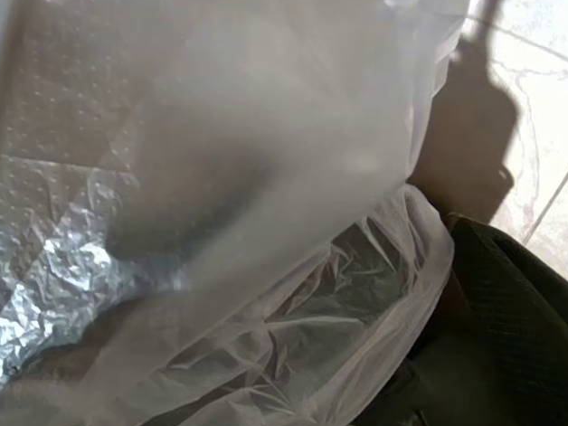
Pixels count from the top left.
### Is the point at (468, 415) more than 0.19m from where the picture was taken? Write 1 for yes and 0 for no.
1

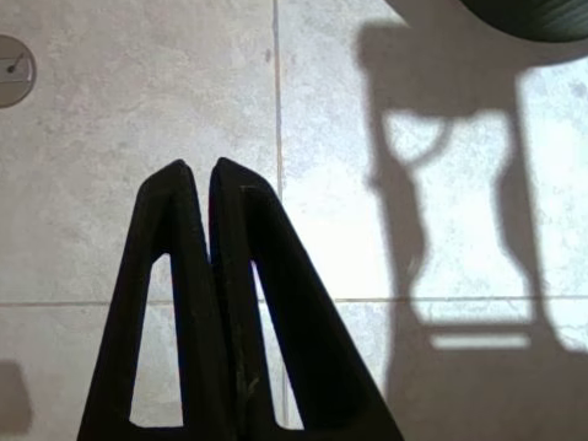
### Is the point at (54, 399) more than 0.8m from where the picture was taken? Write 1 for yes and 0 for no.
0

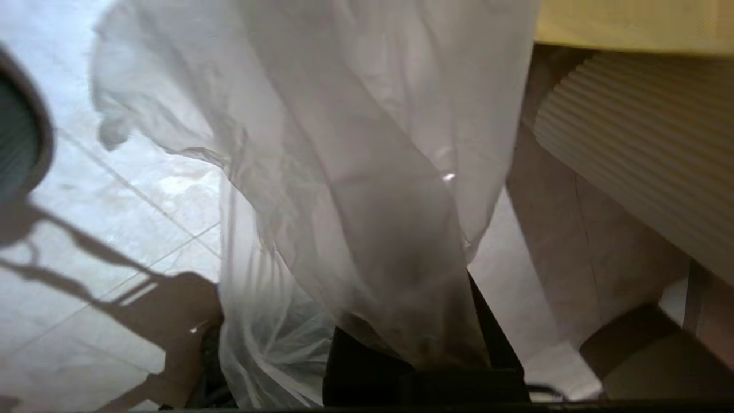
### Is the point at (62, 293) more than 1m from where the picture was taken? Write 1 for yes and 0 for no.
0

